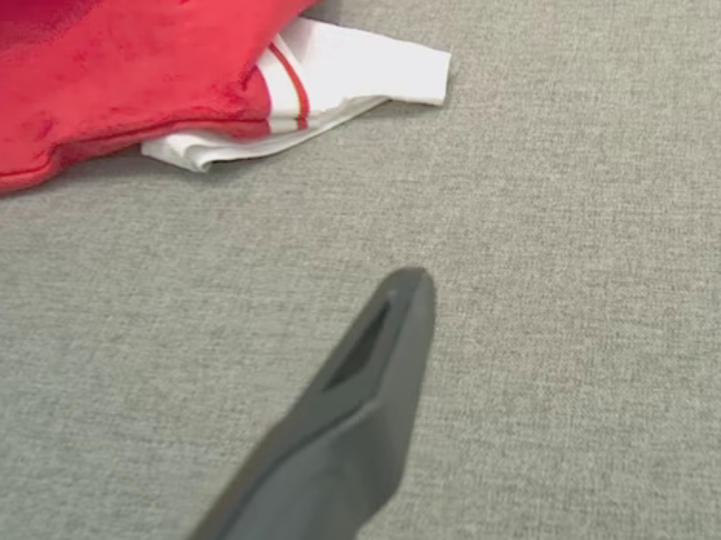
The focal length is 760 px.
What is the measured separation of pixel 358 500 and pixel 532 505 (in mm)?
98

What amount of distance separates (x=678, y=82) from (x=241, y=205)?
150 mm

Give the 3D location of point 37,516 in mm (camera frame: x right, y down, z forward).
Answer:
(-75, 59, 208)

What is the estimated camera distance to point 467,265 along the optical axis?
0.21 meters

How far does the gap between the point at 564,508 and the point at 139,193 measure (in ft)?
0.57

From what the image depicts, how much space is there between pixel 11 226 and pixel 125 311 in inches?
2.52

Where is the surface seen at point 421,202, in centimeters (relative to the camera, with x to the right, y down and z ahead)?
(1.9, -2.0, 23.3)

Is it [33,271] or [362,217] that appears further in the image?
[33,271]

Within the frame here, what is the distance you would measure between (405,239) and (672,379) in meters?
0.09

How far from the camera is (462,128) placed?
251 millimetres

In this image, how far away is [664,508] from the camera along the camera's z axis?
0.522 feet

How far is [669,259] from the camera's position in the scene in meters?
0.20

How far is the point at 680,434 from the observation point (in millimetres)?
167

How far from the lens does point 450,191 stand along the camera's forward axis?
23.3 centimetres

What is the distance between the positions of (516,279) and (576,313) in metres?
0.02

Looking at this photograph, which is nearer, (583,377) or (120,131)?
(583,377)

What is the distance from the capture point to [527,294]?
201 mm

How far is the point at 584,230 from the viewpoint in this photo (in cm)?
21.0

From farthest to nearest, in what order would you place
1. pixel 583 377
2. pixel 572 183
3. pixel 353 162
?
pixel 353 162 > pixel 572 183 > pixel 583 377

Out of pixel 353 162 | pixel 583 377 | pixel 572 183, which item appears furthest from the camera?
pixel 353 162

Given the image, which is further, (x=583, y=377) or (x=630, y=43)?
(x=630, y=43)

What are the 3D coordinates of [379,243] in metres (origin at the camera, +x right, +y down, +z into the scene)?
(0.006, -0.008, 0.227)

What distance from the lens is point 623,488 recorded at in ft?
0.54
